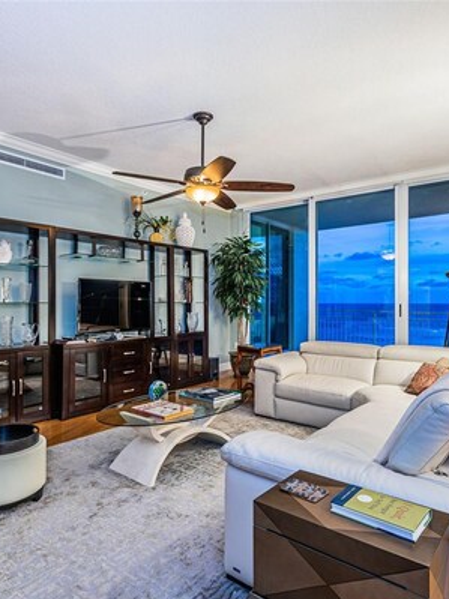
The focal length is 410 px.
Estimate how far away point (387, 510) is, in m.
1.182
